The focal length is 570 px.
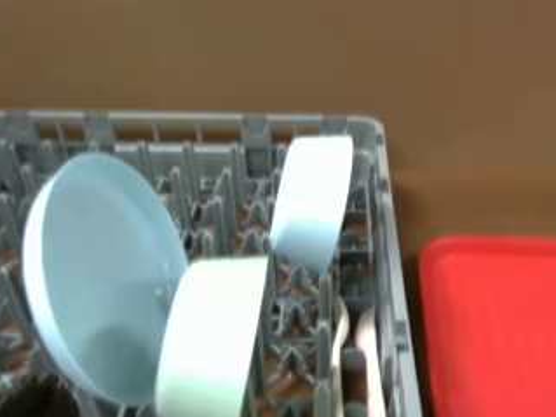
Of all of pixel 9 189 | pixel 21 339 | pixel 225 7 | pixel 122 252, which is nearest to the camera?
pixel 122 252

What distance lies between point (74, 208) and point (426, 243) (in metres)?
0.369

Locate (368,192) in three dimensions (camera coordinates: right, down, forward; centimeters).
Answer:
(10.8, -1.9, 65.7)

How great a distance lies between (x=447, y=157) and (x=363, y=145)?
0.139 metres

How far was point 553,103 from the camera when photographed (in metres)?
0.662

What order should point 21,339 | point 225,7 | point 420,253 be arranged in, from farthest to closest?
point 225,7
point 420,253
point 21,339

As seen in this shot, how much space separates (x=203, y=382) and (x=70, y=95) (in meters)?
0.527

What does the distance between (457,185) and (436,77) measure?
141 mm

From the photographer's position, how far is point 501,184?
70.1 cm

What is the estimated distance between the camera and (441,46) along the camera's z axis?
634mm

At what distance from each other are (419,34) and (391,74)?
5.8cm

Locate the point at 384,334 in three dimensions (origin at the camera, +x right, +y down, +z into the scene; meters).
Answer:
(0.086, 0.101, 0.451)

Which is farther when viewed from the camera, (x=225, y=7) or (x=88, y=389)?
(x=225, y=7)

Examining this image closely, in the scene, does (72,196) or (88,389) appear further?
(72,196)

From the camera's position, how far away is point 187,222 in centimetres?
65.2

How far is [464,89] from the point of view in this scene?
66.4 cm

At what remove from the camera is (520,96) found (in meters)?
0.660

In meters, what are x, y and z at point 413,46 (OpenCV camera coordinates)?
(0.158, -0.188, 0.638)

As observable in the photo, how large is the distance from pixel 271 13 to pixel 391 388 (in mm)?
425

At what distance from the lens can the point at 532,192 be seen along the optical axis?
0.679 meters

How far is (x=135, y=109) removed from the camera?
73.1 centimetres

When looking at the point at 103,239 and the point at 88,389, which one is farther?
the point at 103,239

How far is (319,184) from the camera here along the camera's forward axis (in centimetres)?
42.4
